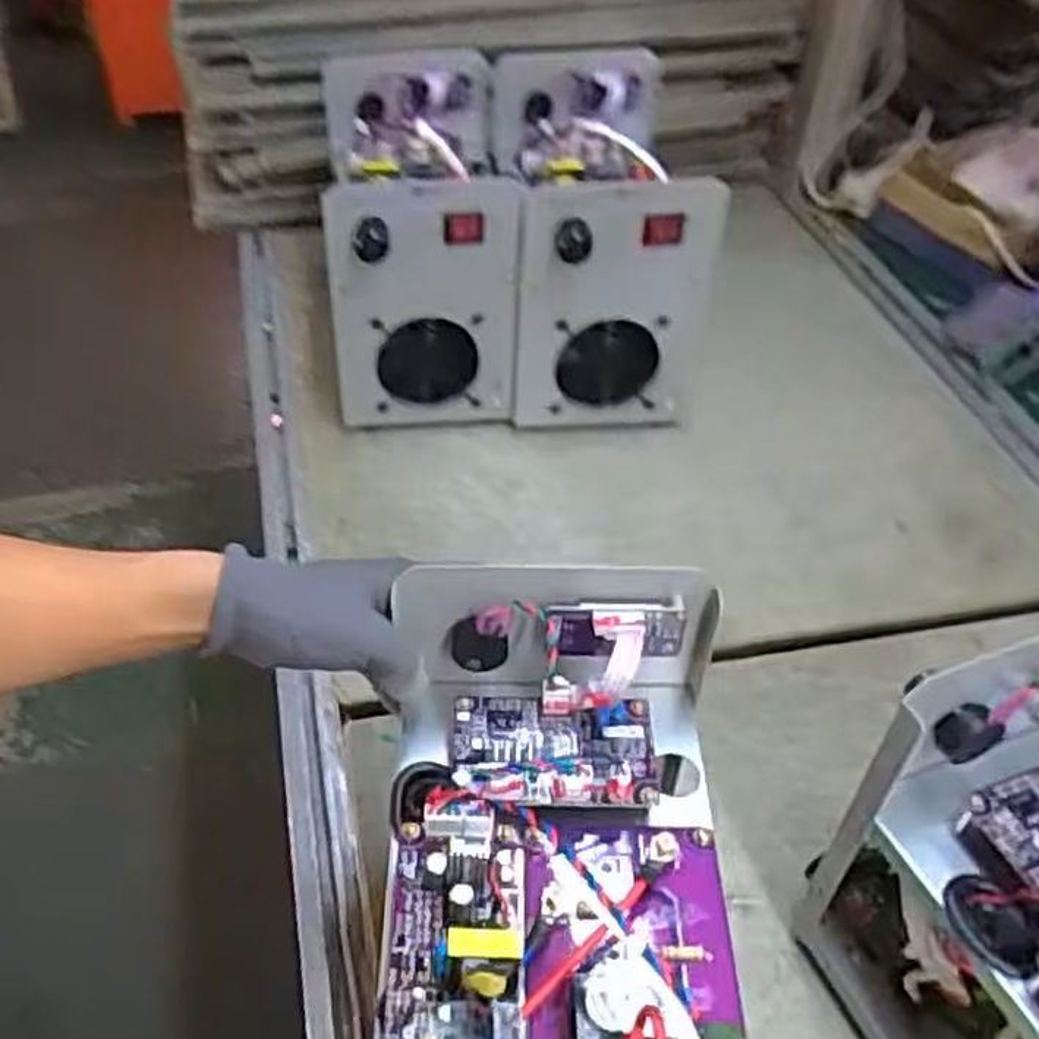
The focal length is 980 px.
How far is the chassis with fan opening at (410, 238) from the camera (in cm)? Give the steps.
Endpoints: (421, 50), (421, 425)
Real size ≈ 34.3 cm
Size in pixels = 425 - 50 = 375 px
Distance = focal length * real size / size in pixels = 980 * 34.3 / 375 = 89.6 cm
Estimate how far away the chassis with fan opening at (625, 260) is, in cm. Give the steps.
Endpoints: (603, 48), (625, 425)
Real size ≈ 33.9 cm
Size in pixels = sqrt((625 - 603)^2 + (425 - 48)^2) = 378 px
Distance = focal length * real size / size in pixels = 980 * 33.9 / 378 = 87.9 cm
